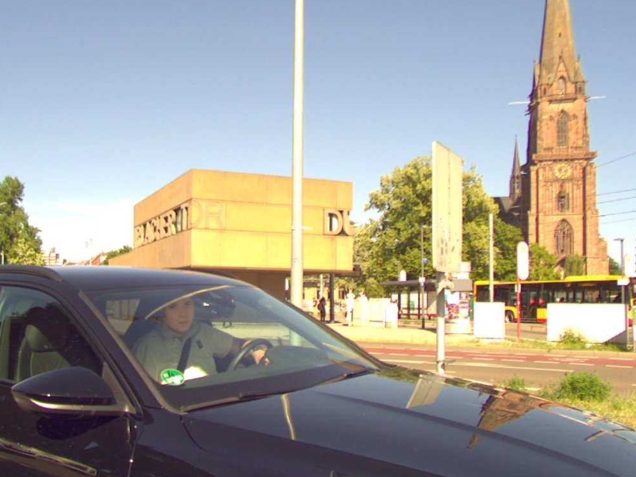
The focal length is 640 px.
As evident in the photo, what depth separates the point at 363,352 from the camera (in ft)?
10.3

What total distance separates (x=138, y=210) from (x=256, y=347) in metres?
38.5

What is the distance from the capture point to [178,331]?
326 centimetres

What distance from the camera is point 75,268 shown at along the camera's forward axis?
2.92 metres

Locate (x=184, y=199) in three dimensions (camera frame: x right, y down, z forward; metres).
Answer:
(-6.68, -1.91, 31.69)

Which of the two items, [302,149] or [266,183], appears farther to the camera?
[266,183]

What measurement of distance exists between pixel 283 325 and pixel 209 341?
1.57 ft

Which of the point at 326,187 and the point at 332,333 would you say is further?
the point at 326,187

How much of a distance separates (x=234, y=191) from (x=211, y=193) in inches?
49.3

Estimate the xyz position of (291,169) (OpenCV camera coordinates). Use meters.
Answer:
(-0.43, -1.02, 9.97)

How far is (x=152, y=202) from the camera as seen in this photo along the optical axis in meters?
37.1

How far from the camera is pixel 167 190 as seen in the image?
34743mm

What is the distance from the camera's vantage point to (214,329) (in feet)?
11.5

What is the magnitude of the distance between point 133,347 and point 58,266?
66cm

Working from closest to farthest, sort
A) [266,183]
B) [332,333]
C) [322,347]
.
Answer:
[322,347]
[332,333]
[266,183]

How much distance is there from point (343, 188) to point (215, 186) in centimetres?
735

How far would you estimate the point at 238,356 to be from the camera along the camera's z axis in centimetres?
354

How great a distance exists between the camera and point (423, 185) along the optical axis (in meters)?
82.2

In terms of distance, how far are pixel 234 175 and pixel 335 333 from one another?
2934cm

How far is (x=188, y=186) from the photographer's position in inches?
1231

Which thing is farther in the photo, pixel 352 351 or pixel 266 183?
pixel 266 183

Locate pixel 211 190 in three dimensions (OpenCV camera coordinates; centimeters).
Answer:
(-529, -236, 3141)

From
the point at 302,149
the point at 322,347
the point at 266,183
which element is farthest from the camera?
the point at 266,183
